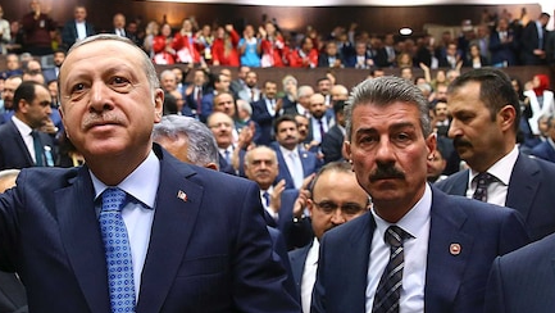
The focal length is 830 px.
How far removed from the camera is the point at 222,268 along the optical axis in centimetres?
132

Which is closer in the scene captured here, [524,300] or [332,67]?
[524,300]

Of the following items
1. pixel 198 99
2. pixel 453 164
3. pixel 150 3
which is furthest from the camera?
pixel 150 3

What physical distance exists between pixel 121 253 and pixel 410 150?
65cm

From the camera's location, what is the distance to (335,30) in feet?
46.1

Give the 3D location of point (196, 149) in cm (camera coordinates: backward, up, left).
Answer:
(-237, 2, 23)

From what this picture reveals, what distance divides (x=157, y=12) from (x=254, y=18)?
1708 mm

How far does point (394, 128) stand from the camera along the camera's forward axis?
5.55ft

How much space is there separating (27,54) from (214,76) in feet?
7.44

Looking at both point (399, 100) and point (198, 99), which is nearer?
point (399, 100)

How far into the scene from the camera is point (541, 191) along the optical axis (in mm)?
2206

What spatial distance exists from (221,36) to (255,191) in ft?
35.1

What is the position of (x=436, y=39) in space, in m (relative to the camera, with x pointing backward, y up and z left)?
(-14.86, 2.02, -2.73)

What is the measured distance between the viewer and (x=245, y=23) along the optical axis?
13.4m

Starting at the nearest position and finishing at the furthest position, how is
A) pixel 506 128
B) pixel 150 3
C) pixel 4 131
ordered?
1. pixel 506 128
2. pixel 4 131
3. pixel 150 3

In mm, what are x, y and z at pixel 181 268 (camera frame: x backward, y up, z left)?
(-1290, -176, 150)

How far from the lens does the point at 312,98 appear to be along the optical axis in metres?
7.52

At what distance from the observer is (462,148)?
243cm

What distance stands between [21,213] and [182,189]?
0.91ft

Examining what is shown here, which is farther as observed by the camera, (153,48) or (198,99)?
(153,48)

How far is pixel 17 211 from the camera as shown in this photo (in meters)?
1.37

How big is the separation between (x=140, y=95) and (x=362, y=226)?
0.61 meters

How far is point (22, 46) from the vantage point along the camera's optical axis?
10.8 meters
